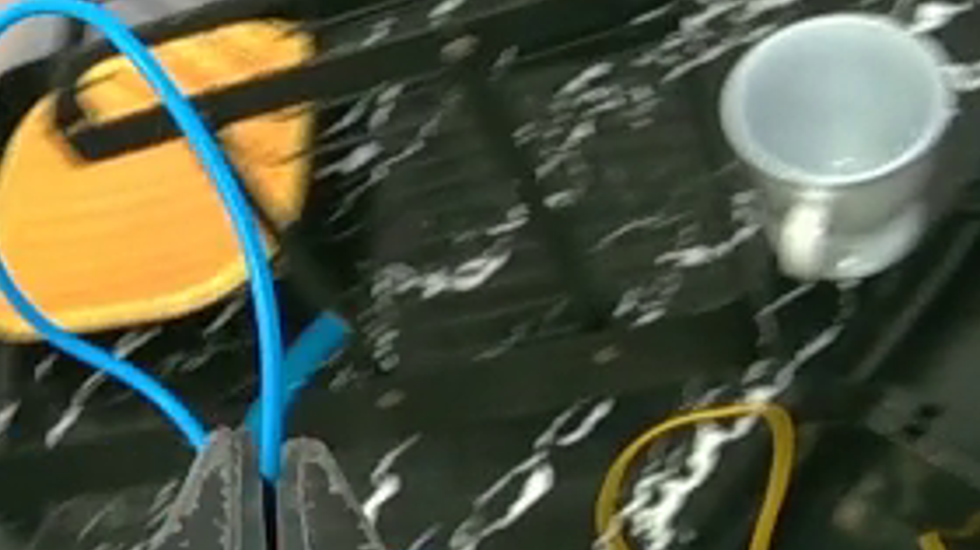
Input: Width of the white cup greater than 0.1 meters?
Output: Nope.
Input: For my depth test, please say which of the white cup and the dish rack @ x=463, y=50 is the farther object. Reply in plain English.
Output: Of the white cup and the dish rack @ x=463, y=50, the one sitting further away is the white cup.
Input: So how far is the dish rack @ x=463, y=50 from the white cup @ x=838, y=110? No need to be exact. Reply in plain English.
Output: The direct distance between the dish rack @ x=463, y=50 and the white cup @ x=838, y=110 works out to 0.24 meters.
